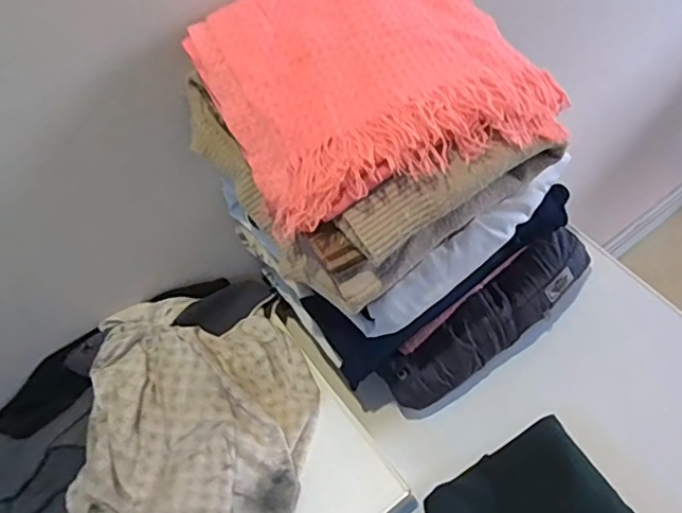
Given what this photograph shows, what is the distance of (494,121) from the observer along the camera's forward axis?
468 millimetres

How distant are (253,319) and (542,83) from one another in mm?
411

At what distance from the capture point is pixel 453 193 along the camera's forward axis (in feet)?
1.551

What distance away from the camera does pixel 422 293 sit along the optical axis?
0.558 metres

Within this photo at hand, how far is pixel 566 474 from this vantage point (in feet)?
1.899

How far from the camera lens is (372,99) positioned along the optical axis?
472mm

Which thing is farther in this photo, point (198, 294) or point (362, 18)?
point (198, 294)

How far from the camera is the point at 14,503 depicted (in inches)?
24.00

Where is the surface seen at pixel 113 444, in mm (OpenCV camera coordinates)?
(-217, 182, 600)

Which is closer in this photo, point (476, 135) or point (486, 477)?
point (476, 135)

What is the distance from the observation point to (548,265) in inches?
26.84

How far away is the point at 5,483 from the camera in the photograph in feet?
2.046

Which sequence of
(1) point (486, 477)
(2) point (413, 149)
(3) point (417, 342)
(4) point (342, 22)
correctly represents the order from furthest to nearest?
(3) point (417, 342), (1) point (486, 477), (4) point (342, 22), (2) point (413, 149)

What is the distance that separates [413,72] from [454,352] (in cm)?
31.9

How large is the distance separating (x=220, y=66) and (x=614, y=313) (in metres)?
0.548

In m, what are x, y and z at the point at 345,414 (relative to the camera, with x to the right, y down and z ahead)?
(0.006, 0.174, 0.659)

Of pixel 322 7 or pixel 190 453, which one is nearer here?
pixel 322 7

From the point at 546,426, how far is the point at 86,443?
46.3cm

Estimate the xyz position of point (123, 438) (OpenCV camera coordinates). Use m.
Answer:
(-0.210, 0.177, 0.605)

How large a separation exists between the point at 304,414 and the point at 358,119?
0.338 meters

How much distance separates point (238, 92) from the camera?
1.624ft

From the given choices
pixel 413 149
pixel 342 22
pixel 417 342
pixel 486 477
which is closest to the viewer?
pixel 413 149

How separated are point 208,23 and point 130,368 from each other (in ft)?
1.167
